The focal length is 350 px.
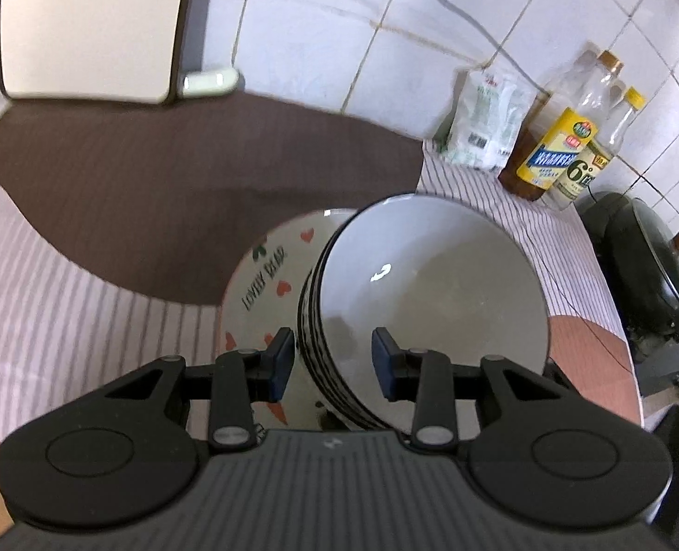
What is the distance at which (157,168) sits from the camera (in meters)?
0.27

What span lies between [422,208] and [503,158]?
1.072ft

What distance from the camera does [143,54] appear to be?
25.5 centimetres

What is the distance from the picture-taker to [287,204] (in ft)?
0.98

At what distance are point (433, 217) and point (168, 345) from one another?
181 mm

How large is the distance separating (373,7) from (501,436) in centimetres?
39.3

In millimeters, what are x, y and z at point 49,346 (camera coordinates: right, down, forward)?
(-194, 52, 170)

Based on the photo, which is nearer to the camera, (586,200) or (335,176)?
(335,176)

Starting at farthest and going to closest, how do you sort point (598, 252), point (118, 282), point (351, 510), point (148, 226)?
point (598, 252) > point (148, 226) > point (118, 282) > point (351, 510)

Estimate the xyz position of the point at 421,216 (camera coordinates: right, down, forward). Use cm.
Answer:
(4.3, -3.0, 17.6)

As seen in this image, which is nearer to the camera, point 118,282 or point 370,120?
point 118,282

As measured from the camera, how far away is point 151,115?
299 millimetres

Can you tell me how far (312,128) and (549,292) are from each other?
34.4 cm

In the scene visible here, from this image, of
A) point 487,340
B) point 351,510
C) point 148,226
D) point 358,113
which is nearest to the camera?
point 351,510

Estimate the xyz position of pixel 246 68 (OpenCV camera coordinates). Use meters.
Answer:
(-0.109, -0.243, 0.347)

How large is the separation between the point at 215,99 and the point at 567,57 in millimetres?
455

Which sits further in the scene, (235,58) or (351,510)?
(235,58)

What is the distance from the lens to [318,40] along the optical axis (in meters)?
0.32

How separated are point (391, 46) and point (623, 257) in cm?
48.5

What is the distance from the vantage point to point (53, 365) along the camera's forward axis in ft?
0.54

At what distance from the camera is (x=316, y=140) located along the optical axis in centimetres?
35.9

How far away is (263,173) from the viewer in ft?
1.01

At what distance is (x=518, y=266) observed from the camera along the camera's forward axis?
0.17 meters
